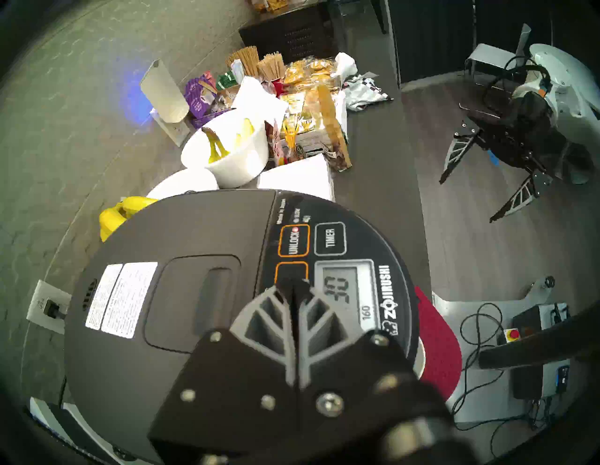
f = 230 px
The vector from the button at column 292, row 271 to the spot at column 473, row 76 has a length of 299.1 centimeters.
The distance from the camera to the spot at column 498, row 225 is 120.8 centimeters.
The Euclidean distance from the spot at column 204, row 246 to the spot at column 486, row 208 measures 168.7 centimeters.
